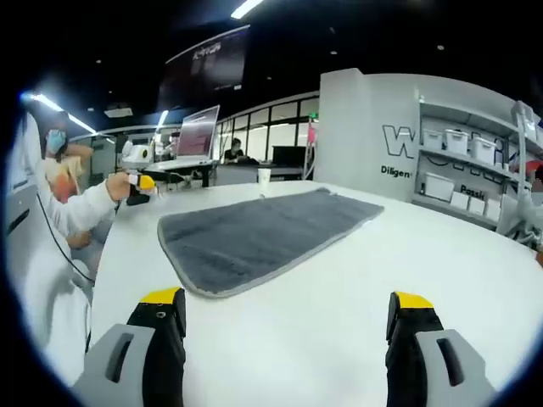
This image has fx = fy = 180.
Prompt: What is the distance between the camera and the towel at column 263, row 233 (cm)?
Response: 34.0 cm

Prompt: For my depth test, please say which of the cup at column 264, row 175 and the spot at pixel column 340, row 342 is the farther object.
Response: the cup at column 264, row 175

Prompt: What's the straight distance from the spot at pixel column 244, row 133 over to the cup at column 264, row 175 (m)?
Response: 5.058 m

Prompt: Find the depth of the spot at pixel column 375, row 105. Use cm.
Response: 214.7 cm

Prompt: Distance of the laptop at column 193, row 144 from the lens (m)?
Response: 0.747 m

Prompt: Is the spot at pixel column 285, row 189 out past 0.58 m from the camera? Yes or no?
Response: yes

